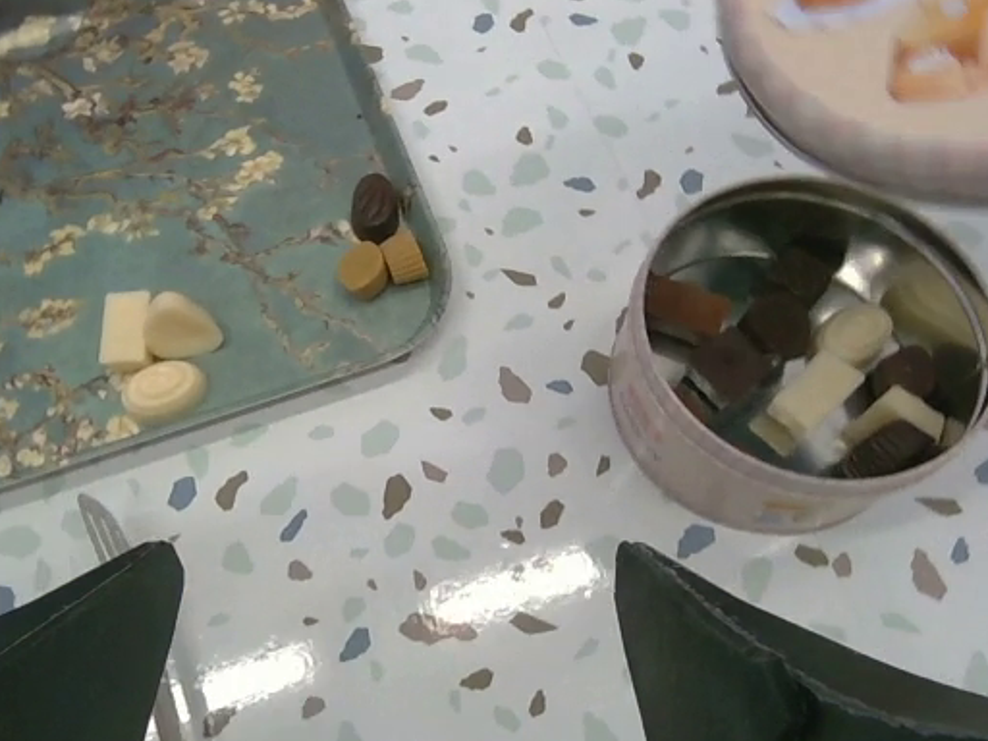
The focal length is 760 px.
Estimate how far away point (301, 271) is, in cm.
36.8
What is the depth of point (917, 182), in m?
0.148
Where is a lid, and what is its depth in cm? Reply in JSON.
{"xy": [896, 74], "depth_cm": 14.5}
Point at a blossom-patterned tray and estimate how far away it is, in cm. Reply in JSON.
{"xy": [43, 149], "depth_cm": 40.3}
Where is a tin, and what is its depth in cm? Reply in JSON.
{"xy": [741, 493], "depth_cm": 28.2}
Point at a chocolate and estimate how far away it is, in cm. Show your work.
Pixel: (377, 203)
Opposite edges: (374, 174), (374, 242)
Span in the image = 242 − 174 = 68 px
Physical span ≈ 3.3 cm
Depth = focal length × physical span ÷ span in the image = 760 × 3.3 ÷ 68 = 36.9 cm
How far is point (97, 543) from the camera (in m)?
0.327
